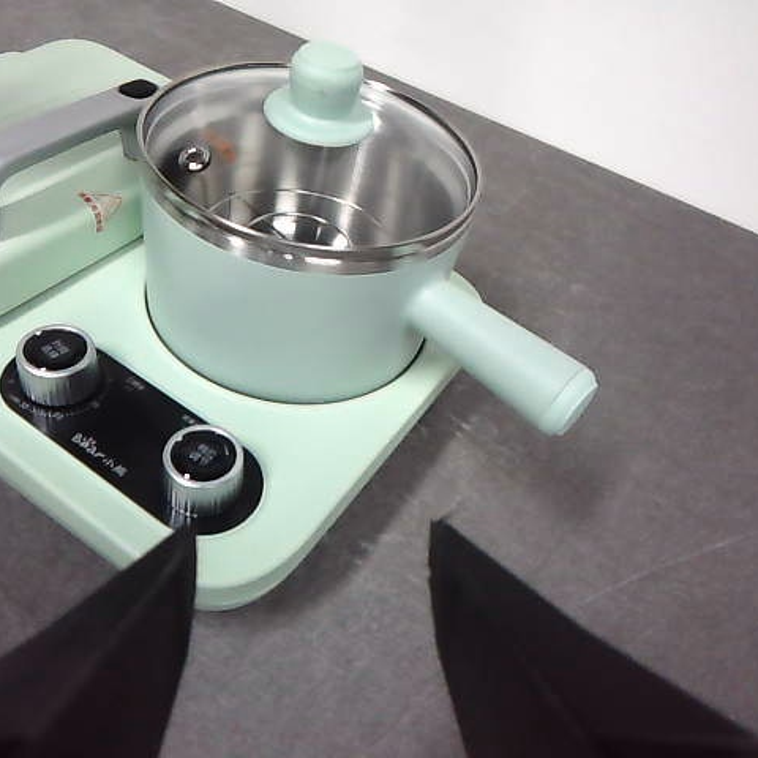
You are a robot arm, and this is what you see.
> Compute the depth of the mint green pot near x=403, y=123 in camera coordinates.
About 34.8 cm.
